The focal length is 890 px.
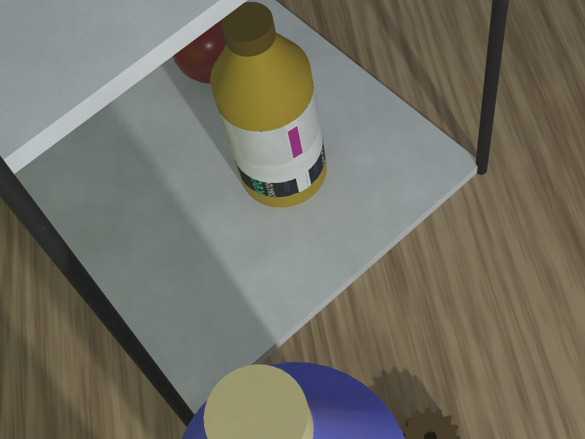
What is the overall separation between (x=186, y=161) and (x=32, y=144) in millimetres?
353

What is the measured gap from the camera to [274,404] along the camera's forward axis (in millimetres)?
253

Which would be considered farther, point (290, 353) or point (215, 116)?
point (215, 116)

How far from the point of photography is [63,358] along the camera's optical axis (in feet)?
2.00

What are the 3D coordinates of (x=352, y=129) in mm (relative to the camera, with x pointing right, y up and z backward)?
(45, 67, -660)

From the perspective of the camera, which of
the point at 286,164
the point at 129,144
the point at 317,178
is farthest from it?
the point at 129,144

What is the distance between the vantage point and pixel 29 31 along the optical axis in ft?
1.10

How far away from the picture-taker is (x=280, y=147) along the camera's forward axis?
22.41 inches

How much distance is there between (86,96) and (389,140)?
0.37 m

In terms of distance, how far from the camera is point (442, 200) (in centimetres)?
62.7

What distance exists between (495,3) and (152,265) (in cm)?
29.3

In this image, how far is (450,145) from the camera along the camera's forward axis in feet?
2.11

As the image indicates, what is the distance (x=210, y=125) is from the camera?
0.68m

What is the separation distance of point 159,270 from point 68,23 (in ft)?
1.01

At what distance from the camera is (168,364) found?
23.14 inches

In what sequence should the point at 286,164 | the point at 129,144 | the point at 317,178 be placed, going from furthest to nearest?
the point at 129,144 > the point at 317,178 > the point at 286,164

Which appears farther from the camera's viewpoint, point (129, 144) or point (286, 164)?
point (129, 144)

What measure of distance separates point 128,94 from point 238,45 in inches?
8.59

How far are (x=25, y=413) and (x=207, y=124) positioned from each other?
9.69 inches

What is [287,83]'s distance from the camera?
0.53m

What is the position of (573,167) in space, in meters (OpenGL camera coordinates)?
(0.200, 0.037, -0.632)

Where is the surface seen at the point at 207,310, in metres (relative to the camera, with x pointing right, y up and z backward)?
(-0.058, -0.062, -0.603)
